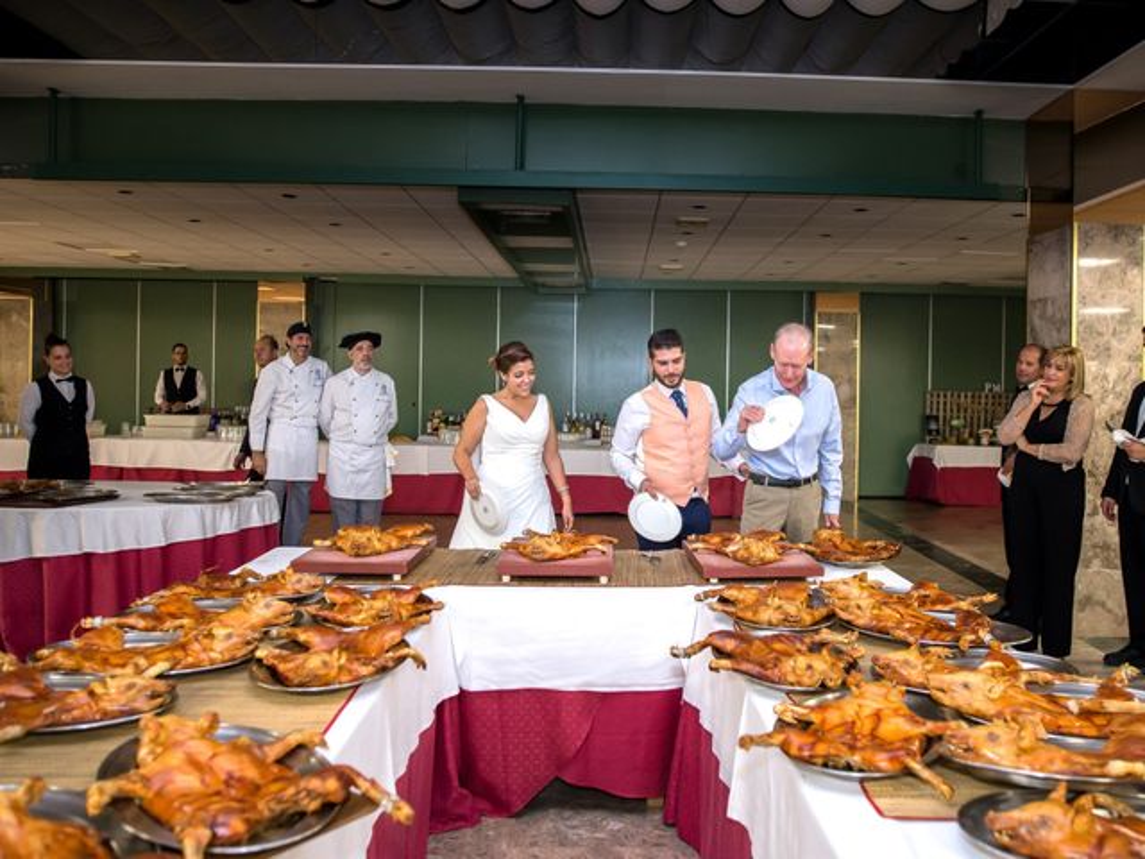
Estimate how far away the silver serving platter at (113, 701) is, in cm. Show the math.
Edge pixels: (34, 731), (174, 685)
Actual size ≈ 25.0 cm
Size in the image = √((174 - 34)² + (731 - 685)²) = 147 px
Focal length ≈ 970 px
Distance = focal length × actual size / size in the image = 970 × 25.0 / 147 = 165.0 cm
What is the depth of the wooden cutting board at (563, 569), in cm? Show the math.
Edge pixels: (497, 566), (613, 566)
Actual size ≈ 32.9 cm
Size in the image = 613 - 497 = 116 px
Distance = focal length × actual size / size in the image = 970 × 32.9 / 116 = 275.1 cm
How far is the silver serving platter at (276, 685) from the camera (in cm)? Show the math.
Edge pixels: (248, 668), (383, 677)
Actual size ≈ 24.5 cm
Size in the image = √((383 - 248)² + (677 - 668)²) = 135 px
Distance = focal length × actual size / size in the image = 970 × 24.5 / 135 = 176.0 cm
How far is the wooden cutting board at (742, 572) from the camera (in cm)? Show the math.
Edge pixels: (691, 563), (822, 566)
Actual size ≈ 37.1 cm
Size in the image = √((822 - 691)² + (566 - 563)²) = 131 px
Distance = focal length × actual size / size in the image = 970 × 37.1 / 131 = 274.7 cm
